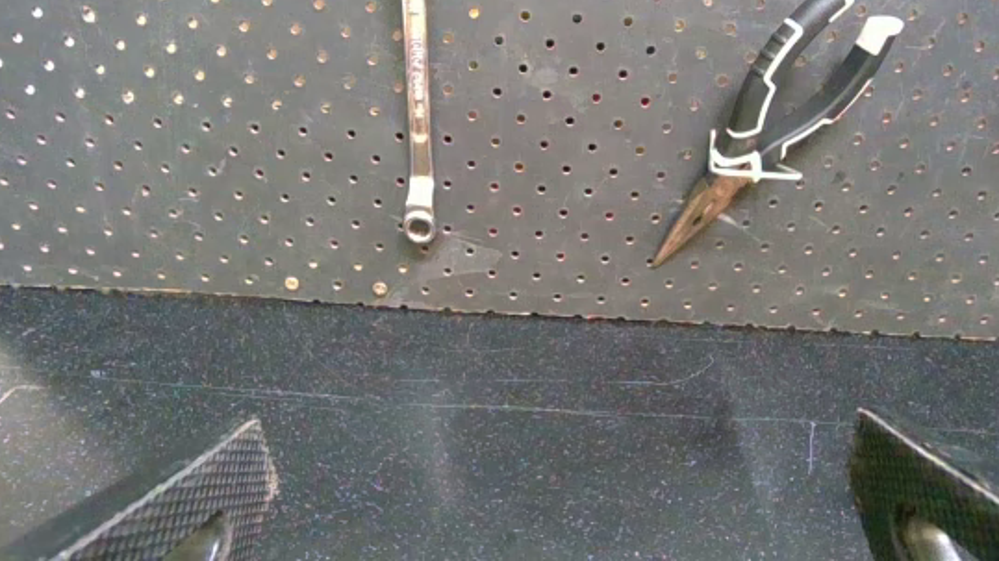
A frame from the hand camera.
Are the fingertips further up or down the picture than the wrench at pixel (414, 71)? The fingertips are further down in the picture.
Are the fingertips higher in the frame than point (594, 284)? No.
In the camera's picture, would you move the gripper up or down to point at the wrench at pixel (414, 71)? It has to go up to point at the wrench at pixel (414, 71).
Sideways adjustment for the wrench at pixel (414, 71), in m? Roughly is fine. Just about 0.08 m left.
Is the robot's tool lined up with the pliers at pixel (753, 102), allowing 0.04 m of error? no
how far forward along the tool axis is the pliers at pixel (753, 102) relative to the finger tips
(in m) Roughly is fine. Something like 0.22 m.
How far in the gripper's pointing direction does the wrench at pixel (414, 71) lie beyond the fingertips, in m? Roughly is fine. Approximately 0.23 m.
